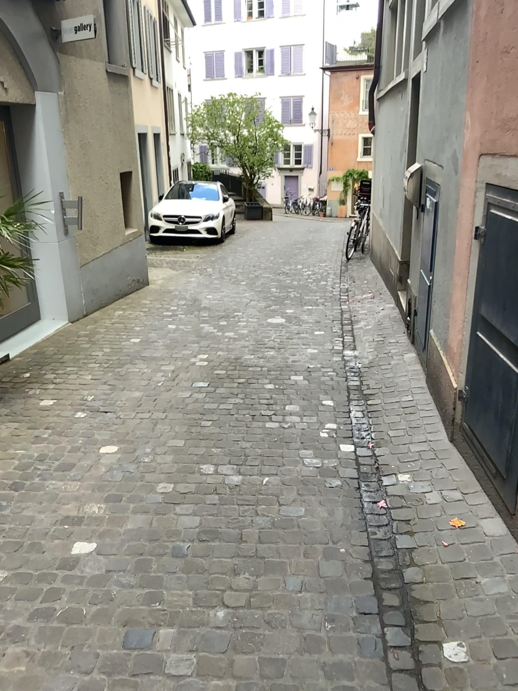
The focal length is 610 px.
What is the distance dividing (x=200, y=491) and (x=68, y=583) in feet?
2.71

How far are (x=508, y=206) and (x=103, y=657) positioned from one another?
2255 mm

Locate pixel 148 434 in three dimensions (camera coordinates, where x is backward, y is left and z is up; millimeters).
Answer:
(-3616, 653, -527)

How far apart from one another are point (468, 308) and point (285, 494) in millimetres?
1299

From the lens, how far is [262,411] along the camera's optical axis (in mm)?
3937

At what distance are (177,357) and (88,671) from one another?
10.5 feet

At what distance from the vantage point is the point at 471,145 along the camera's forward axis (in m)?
2.88

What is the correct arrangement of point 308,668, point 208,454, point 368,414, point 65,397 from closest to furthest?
point 308,668
point 208,454
point 368,414
point 65,397

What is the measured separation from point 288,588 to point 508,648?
0.77 meters

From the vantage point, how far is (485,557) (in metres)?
2.40

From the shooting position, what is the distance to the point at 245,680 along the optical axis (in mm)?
1872

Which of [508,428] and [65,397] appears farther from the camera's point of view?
[65,397]

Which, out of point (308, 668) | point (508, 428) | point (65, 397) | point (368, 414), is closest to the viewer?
point (308, 668)

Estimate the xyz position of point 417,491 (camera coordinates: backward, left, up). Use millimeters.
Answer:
(-2931, -761, -703)

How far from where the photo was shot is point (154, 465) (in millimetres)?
3251

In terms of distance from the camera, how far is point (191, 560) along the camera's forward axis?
2461 mm

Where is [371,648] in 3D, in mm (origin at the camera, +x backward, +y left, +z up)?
(-2003, -369, -996)

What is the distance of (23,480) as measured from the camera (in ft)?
10.1

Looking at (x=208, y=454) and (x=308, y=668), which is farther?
(x=208, y=454)

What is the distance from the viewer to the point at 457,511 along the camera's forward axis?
272 cm

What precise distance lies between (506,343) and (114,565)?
6.01 feet

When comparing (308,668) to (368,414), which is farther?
(368,414)

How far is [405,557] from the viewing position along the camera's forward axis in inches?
96.6
